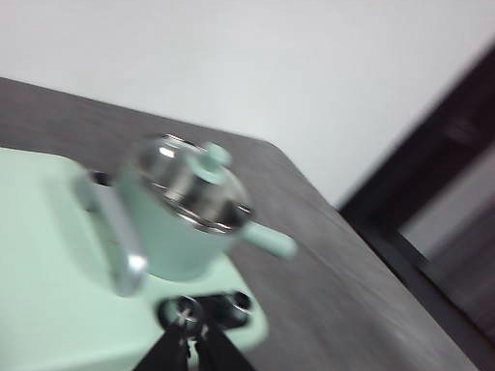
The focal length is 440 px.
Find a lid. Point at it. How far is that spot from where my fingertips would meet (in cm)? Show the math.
Where the fingertips would meet: pixel (196, 330), depth ≈ 12.3 cm
Lid: pixel (189, 176), depth ≈ 47.0 cm
Ahead = object depth − fingertip depth = 47.0 − 12.3 = 34.7 cm
Right of the fingertips ≈ -0.5 cm
Down from the fingertips ≈ -8.3 cm
Total distance = √(ahead² + right² + down²) = √(34.7² + (-0.5)² + (-8.3)²) = 35.7 cm
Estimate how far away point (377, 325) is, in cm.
78.1
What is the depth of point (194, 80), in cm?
93.7
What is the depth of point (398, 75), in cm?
127.6
